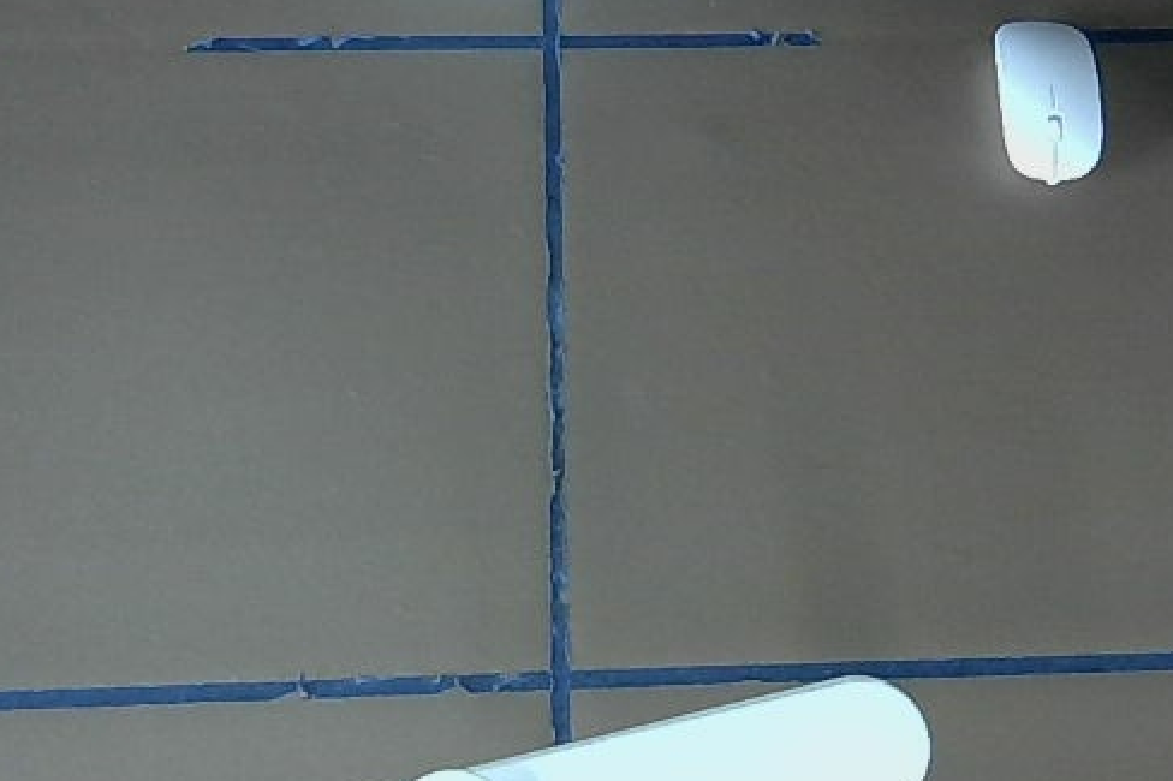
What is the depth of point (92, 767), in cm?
80.9
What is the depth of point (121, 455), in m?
0.877
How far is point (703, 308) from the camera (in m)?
0.928
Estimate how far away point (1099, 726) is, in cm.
84.1
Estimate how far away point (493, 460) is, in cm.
88.4
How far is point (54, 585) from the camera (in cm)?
84.6
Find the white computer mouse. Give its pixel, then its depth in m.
(1046, 73), 0.975 m
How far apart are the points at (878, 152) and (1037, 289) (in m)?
0.125
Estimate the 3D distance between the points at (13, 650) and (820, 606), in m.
0.407
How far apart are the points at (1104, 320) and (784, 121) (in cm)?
22.0
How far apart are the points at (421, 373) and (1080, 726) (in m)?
0.394
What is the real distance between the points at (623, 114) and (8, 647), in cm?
45.0
